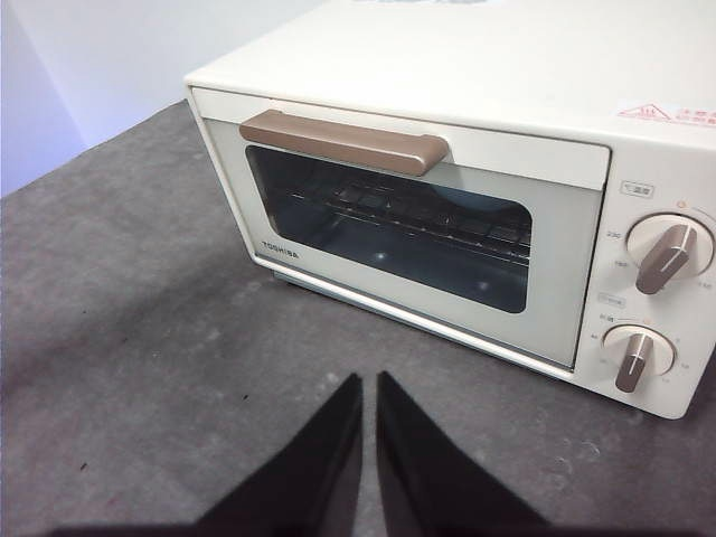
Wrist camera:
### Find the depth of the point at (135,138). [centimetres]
82.7 cm.

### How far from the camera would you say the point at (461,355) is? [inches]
15.7 in.

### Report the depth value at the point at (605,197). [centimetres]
23.8 cm.

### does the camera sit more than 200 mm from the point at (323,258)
Yes.

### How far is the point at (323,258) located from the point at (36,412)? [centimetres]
26.6 cm.

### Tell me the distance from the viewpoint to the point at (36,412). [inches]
16.3 in.

